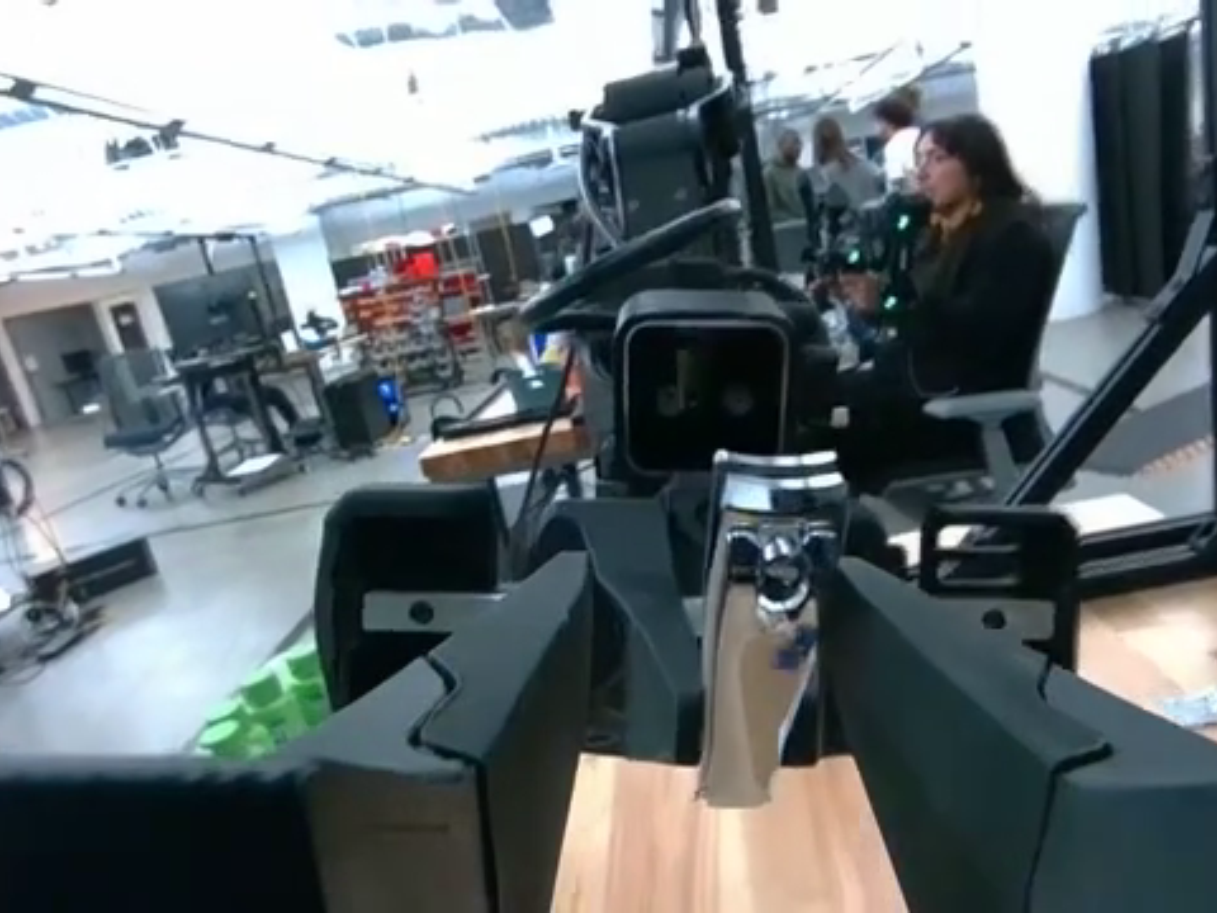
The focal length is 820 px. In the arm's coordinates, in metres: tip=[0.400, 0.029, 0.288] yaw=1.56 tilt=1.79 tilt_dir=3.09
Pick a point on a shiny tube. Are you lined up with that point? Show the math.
Shiny tube: at (756, 645)
Where the gripper would land if lowered vertically: (716, 606)
Offset right in the image ≈ 0.005 m
Offset up in the image ≈ 0.004 m
Image right, in the arm's axes = (cos(yaw), sin(yaw)) = (cos(1.56), sin(1.56)) = (0.011, 1.000)
Image up, in the arm's axes = (-sin(yaw), cos(yaw)) = (-1.000, 0.011)
Move = offset right × image right + offset up × image up = 0.005 × (0.011, 1.000) + 0.004 × (-1.000, 0.011) = (-0.004, 0.005) m
Goal = tip + move = (0.400, 0.029) + (-0.004, 0.005) = (0.396, 0.034) m
Distance to move = √((-0.004)² + 0.005²) = 0.006 m
Lined up (within 0.02 m)? 0.006 < 0.02, so yes
